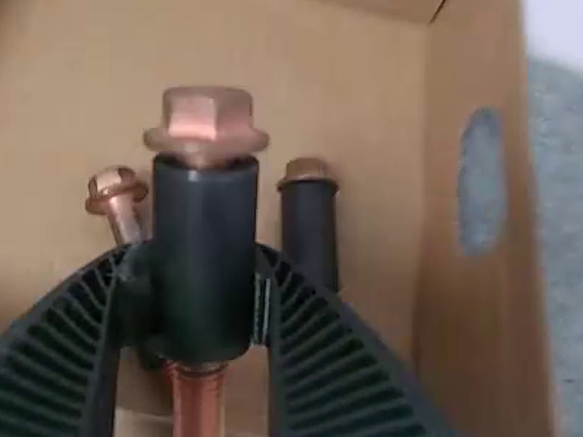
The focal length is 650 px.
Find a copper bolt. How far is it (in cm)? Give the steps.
Location: (117, 188)
Opposite edges: (113, 236), (118, 165)
Size in the image = sqrt((118 - 113)^2 + (236 - 165)^2) = 71 px
Physical size: about 2.3 cm
Distance = focal length * physical size / size in the image = 650 * 2.3 / 71 = 21.1 cm
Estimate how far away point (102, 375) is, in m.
0.096
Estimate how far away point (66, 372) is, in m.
0.093
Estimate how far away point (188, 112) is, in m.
0.110
